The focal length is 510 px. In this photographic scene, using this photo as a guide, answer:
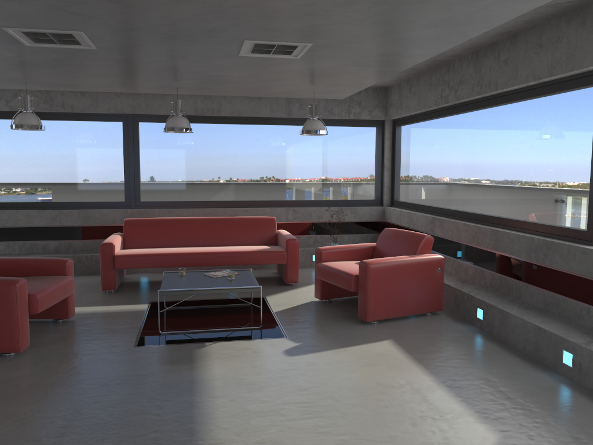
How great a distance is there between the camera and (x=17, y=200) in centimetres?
795

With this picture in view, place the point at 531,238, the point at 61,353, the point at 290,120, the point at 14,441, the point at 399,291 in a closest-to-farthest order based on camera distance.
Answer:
the point at 14,441
the point at 61,353
the point at 531,238
the point at 399,291
the point at 290,120

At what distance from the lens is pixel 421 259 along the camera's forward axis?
5.55 m

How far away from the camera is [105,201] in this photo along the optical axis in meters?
8.15

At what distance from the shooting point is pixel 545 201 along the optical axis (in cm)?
510

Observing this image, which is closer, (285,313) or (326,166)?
(285,313)

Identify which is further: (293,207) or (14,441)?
(293,207)

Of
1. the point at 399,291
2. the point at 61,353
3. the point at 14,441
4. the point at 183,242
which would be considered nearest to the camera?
the point at 14,441

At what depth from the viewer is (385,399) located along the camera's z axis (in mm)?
3621

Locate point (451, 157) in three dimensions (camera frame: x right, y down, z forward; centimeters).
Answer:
(210, -87, 695)

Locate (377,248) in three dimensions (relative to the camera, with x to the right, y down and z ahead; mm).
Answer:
(1005, 321, 6390)

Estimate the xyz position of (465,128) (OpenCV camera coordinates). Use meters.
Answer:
(2.17, -1.21, 6.60)

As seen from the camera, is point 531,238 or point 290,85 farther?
point 290,85

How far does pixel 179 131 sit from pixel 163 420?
171 inches

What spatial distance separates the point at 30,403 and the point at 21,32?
9.01 ft

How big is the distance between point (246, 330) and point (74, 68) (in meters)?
3.23

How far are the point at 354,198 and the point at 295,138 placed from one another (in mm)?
1466

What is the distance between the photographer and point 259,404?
11.6 feet

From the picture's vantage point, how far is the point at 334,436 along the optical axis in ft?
10.2

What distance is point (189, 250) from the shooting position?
22.5 feet

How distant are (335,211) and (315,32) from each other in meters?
5.08

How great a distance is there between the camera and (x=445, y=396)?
3671 mm

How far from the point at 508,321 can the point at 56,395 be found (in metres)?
3.86
